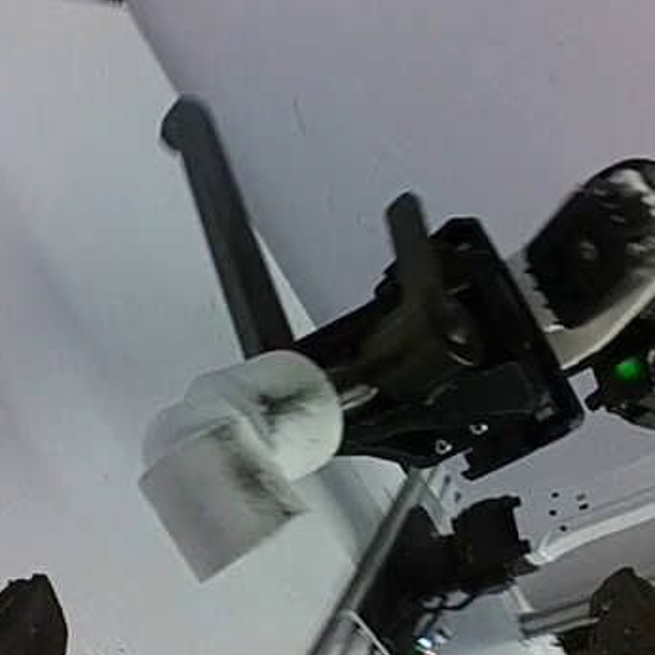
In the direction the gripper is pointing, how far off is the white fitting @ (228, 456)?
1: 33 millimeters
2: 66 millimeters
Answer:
2
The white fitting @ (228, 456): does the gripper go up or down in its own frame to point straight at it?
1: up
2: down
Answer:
2
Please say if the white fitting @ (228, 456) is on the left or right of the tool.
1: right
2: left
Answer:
2
